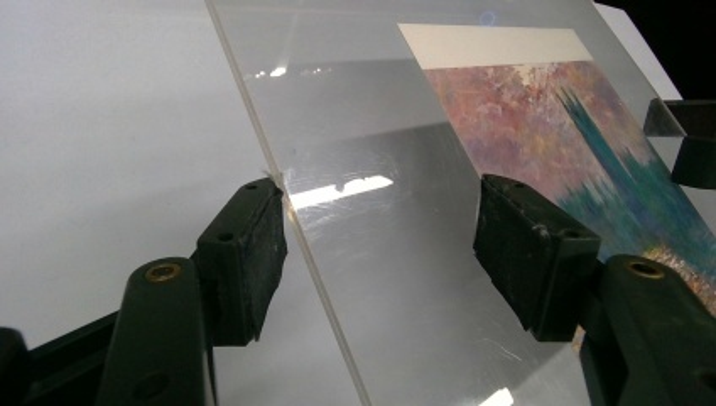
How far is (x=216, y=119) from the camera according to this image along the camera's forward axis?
6.11 inches

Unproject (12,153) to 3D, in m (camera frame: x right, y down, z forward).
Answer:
(-0.113, -0.016, 0.119)

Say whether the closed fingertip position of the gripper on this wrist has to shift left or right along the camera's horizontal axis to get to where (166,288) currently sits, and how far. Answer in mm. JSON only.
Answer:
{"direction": "left", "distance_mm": 39}

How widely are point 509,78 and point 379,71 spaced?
0.075 m

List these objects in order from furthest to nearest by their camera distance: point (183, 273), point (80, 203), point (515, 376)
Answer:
point (515, 376) > point (80, 203) > point (183, 273)

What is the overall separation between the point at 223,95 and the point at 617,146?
0.188 m

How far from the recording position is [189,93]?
0.506 feet

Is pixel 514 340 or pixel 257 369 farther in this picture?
pixel 514 340

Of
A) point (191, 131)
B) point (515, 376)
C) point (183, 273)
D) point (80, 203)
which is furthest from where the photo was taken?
point (515, 376)

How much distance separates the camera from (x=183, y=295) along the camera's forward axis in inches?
2.48

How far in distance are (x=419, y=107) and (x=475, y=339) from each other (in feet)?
0.421

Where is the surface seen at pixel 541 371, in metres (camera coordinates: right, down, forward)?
(0.092, 0.084, 0.182)

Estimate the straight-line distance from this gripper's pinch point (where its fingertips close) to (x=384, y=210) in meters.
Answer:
0.070

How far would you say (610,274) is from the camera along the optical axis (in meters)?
0.070

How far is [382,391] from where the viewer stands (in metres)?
0.145

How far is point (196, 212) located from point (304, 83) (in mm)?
85

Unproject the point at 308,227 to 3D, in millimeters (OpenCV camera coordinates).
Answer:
(-21, 10, 156)

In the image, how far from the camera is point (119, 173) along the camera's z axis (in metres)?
0.131

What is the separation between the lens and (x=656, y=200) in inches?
6.78

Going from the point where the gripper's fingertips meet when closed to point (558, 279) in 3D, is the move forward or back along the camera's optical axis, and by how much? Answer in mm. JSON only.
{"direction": "back", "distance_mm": 33}

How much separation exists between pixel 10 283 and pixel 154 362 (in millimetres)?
94

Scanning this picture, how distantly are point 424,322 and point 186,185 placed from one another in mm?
115

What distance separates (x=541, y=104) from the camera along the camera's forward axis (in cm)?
16.7

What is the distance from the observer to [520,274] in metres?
0.084

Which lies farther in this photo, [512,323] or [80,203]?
[512,323]

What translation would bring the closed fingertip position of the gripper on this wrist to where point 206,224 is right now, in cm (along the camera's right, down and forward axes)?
(-6.2, 1.3, 3.0)

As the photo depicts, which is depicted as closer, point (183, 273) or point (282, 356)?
point (183, 273)
